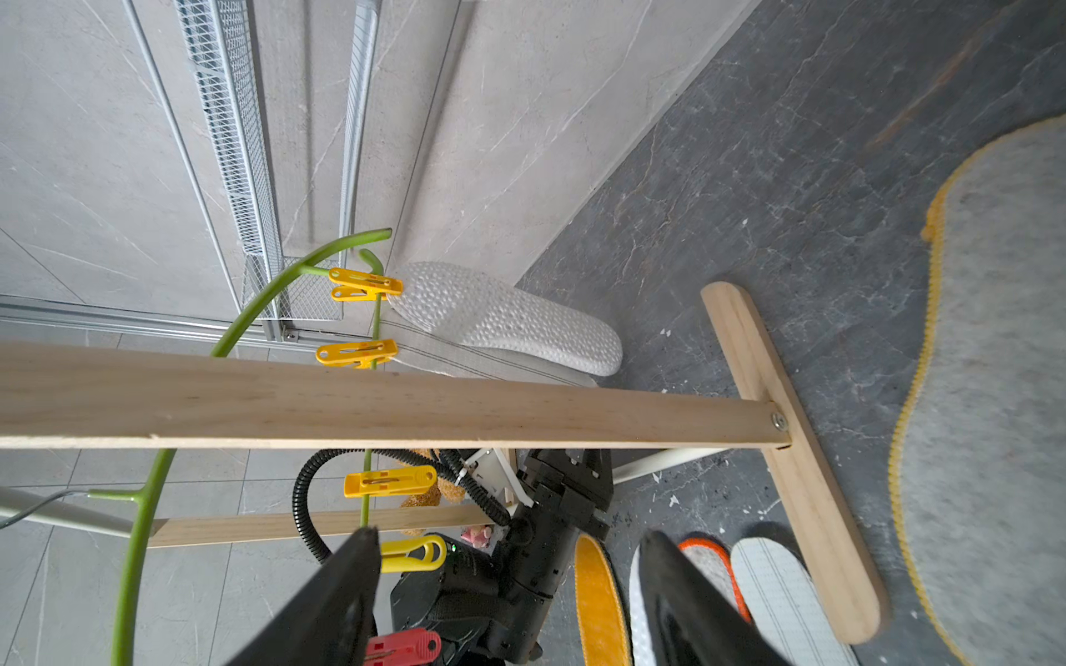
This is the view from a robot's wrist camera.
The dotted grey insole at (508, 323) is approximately 5.1 centimetres in width.
